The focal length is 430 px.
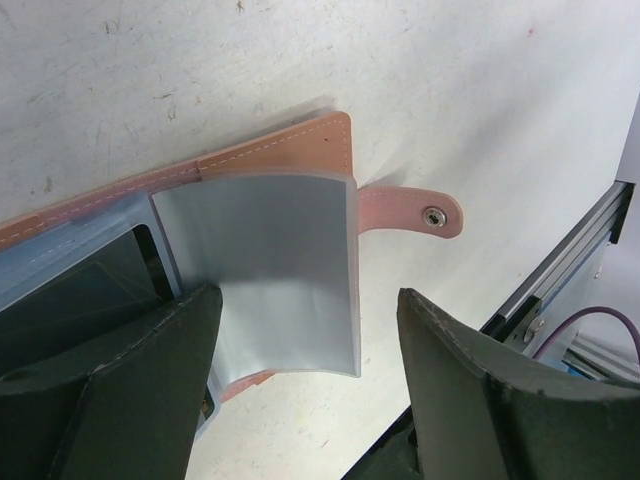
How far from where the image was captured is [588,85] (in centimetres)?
31.3

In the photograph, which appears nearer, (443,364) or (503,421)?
(503,421)

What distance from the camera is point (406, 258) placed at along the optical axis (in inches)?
9.35

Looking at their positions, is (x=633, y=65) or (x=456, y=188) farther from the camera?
(x=633, y=65)

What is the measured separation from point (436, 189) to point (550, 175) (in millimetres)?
158

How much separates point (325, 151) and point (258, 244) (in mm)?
45

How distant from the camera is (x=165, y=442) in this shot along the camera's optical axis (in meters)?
0.10

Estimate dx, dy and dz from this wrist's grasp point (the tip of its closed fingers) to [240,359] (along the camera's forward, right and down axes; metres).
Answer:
(0.016, -0.026, 0.027)

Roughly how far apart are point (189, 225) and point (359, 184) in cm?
8.1

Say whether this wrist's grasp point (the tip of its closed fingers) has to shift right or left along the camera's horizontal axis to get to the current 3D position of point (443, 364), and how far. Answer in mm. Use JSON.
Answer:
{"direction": "right", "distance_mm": 31}

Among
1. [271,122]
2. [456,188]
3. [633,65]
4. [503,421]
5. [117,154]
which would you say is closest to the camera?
[503,421]

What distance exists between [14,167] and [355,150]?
0.382 ft

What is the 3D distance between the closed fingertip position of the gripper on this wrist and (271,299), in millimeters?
12

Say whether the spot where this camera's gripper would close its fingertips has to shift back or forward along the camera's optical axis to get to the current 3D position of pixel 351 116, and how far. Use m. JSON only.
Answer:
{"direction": "forward", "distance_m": 0.019}

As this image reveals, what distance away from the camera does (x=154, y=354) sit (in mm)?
94

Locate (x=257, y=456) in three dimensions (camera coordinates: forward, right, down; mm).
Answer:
(217, -32, 110)

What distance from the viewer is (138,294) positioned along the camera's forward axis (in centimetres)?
12.5

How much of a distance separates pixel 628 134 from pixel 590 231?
0.11 m

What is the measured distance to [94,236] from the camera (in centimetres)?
11.3

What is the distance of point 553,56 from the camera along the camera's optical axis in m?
0.26

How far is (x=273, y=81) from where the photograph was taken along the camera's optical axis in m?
0.14

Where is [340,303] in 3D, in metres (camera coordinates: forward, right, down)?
(0.150, 0.007, 0.022)

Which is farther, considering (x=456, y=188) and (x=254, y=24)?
(x=456, y=188)

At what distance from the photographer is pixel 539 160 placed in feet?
1.01

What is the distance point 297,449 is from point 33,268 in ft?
0.60

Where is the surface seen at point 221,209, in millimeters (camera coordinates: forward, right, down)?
(133, -30, -9)

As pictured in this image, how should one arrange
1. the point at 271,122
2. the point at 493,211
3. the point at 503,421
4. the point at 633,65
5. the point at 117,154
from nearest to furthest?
the point at 503,421 < the point at 117,154 < the point at 271,122 < the point at 493,211 < the point at 633,65
